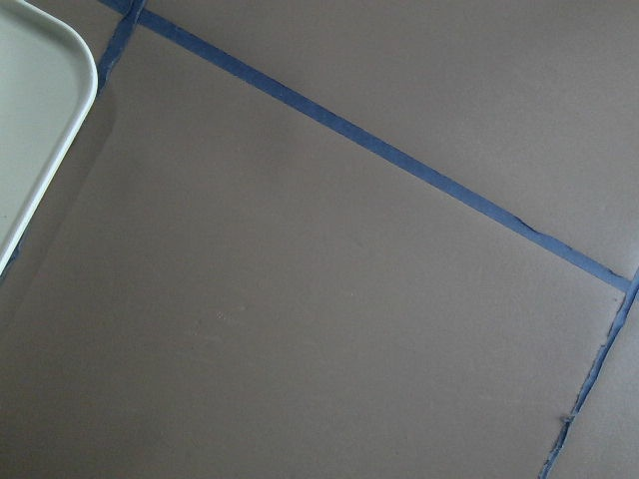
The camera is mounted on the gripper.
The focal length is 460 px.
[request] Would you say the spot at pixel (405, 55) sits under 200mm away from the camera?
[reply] No.
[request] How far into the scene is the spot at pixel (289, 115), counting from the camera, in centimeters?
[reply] 30.2
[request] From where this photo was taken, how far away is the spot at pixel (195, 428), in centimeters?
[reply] 30.4
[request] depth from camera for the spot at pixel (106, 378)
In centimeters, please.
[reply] 29.3
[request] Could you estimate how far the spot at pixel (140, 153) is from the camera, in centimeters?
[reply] 28.8
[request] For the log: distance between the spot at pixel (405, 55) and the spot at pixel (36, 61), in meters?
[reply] 0.229
